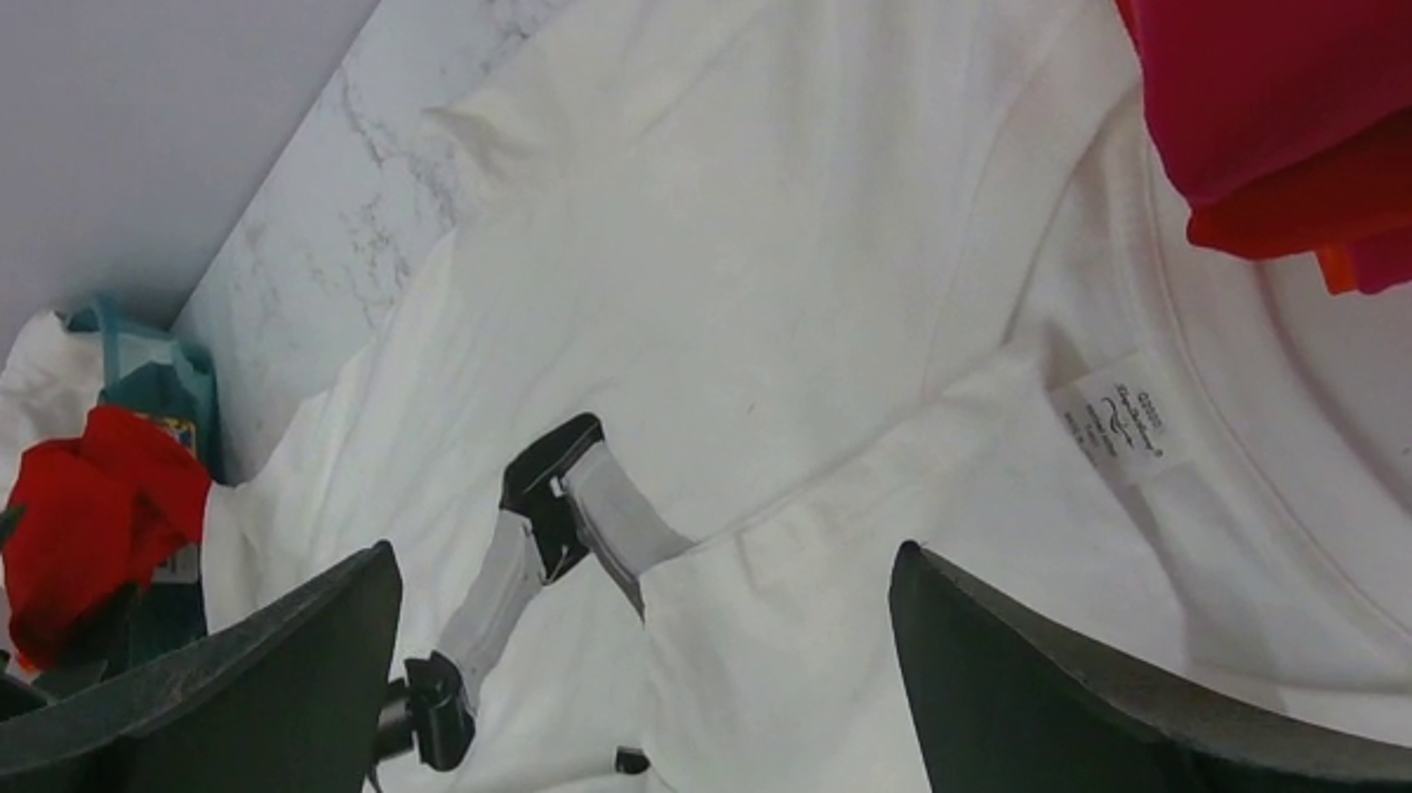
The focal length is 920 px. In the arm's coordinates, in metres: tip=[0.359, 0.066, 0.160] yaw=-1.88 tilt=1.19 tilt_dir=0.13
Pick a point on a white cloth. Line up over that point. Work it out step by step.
White cloth: pixel (824, 196)
Where the gripper would land: (1038, 565)
Gap right in the picture ≈ -0.062 m
Gap up in the picture ≈ 0.122 m
Picture right, in the arm's axes = (cos(yaw), sin(yaw)) = (cos(-1.88), sin(-1.88)) = (-0.304, -0.953)
Picture up, in the arm's axes = (-sin(yaw), cos(yaw)) = (0.953, -0.304)
Move = gap right · picture right + gap up · picture up = -0.062 · (-0.304, -0.953) + 0.122 · (0.953, -0.304) = (0.135, 0.022) m
Target = tip + move = (0.359, 0.066) + (0.135, 0.022) = (0.494, 0.088) m
Distance to move = √(0.135² + 0.022²) = 0.137 m
Lined up already (within 0.02 m)? 0.137 ≥ 0.02, so no
